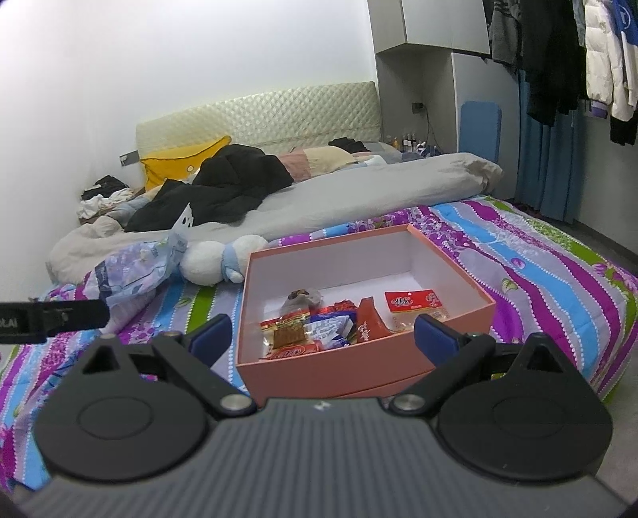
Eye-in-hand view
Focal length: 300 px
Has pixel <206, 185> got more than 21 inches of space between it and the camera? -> yes
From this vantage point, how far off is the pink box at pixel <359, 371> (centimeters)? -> Close to 32.8 centimeters.
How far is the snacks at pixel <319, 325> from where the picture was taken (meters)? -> The snacks at pixel <319, 325> sits about 0.466 meters away.
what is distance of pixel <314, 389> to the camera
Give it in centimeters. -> Looks like 33.0 centimeters.
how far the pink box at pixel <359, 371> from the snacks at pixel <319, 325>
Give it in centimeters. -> Around 14.8 centimeters.
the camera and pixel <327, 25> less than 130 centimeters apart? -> no
